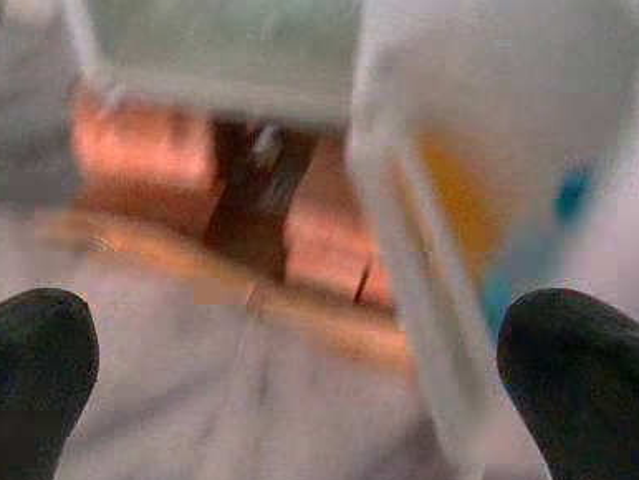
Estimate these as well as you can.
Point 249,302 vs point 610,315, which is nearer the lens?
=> Point 610,315.
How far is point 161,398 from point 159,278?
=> 7.4 inches.
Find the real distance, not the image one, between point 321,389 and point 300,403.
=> 1.3 inches.
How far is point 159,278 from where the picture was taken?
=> 37.3 inches.
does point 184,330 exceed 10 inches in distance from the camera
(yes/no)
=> Yes.
